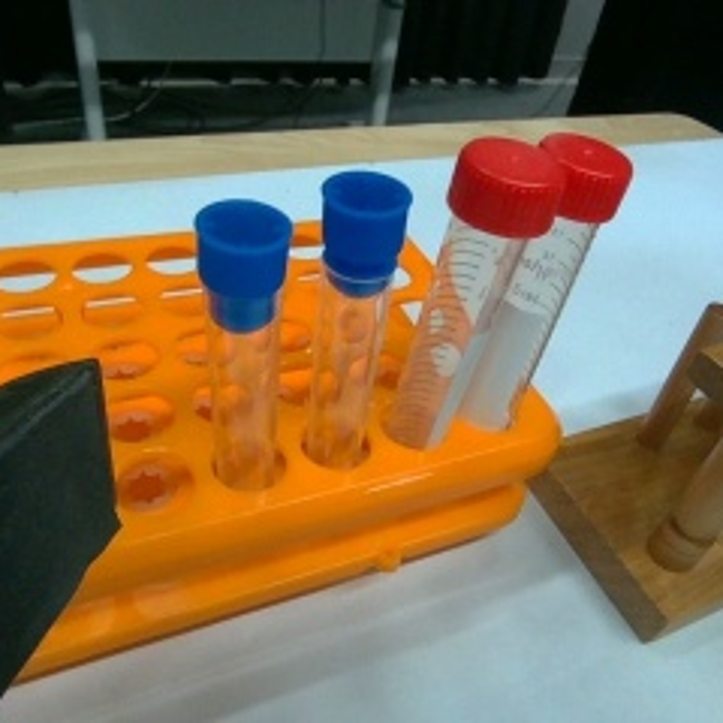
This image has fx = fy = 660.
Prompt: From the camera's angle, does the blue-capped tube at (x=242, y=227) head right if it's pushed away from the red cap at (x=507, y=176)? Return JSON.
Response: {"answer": "no"}

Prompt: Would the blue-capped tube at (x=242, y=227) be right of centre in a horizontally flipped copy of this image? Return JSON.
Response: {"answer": "yes"}

